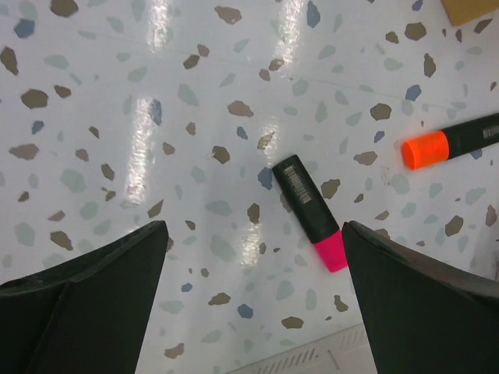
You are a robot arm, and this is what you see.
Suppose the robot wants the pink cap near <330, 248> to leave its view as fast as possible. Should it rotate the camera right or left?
left

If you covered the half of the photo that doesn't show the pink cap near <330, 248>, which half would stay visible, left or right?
right

